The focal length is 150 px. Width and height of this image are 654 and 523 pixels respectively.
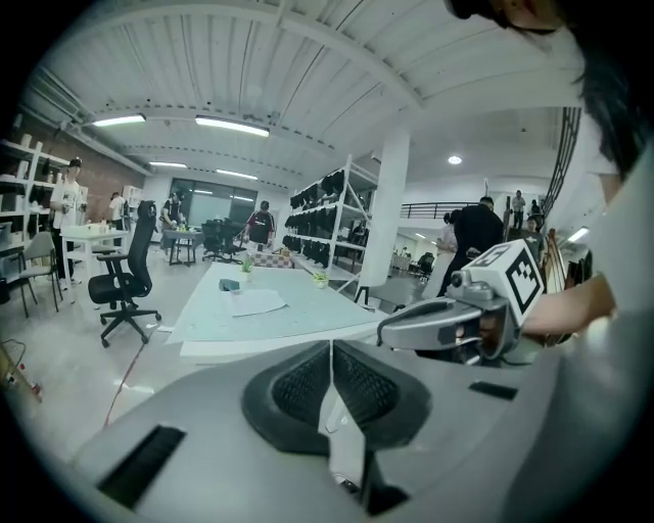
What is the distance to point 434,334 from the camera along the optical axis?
12.2cm

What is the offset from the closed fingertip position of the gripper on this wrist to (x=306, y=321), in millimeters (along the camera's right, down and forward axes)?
(-76, 130, 347)

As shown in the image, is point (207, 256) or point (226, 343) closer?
point (226, 343)

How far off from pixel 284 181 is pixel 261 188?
0.852 meters

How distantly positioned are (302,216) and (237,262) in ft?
8.043

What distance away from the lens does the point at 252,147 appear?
2869 mm

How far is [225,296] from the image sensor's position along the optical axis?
0.479 meters

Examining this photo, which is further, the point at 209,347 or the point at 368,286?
the point at 368,286

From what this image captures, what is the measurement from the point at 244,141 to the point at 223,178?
2.501 meters

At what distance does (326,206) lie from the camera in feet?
5.889

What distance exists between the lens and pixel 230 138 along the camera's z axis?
244.3 centimetres

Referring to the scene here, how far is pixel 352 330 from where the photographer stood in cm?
45.2

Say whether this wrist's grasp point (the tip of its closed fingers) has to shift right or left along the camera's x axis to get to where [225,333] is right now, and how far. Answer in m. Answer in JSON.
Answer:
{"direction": "left", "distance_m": 0.257}

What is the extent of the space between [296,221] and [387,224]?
5.117 feet

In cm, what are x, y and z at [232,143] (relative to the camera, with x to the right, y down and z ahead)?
(-217.6, -271.6, 265.2)

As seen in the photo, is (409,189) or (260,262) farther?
(409,189)

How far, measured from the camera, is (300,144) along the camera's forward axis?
241.1cm

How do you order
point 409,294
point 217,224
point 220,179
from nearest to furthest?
point 409,294 < point 217,224 < point 220,179

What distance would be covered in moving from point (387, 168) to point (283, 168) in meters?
3.412

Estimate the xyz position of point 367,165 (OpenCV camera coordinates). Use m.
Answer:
(1.452, -3.568, 5.052)

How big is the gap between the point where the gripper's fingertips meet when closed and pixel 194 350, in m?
0.331

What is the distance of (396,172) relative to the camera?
1587 millimetres

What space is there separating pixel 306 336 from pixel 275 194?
18.231 ft

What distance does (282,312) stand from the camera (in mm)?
481

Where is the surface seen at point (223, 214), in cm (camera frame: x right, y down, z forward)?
(-364.1, -168.5, 462.5)

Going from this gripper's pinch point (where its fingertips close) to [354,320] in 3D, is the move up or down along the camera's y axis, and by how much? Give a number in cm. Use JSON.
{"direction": "down", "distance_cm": 15.3}

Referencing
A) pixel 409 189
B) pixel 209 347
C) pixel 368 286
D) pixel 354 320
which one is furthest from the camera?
pixel 409 189
